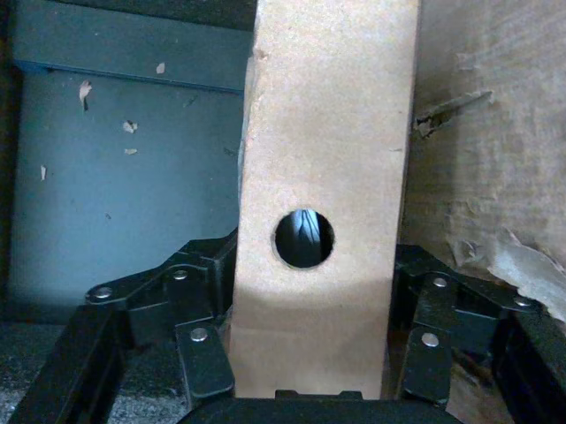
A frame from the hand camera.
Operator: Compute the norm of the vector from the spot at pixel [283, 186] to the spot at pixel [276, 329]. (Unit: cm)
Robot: 4.5 cm
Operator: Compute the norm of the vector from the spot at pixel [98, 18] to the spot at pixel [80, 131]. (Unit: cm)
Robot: 6.6 cm
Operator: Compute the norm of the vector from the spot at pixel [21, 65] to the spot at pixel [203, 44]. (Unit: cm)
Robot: 10.8 cm
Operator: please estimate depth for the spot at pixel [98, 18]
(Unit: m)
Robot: 0.221 m
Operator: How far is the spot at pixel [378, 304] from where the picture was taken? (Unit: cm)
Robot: 12.0 cm
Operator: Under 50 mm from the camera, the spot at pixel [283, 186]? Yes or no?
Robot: no
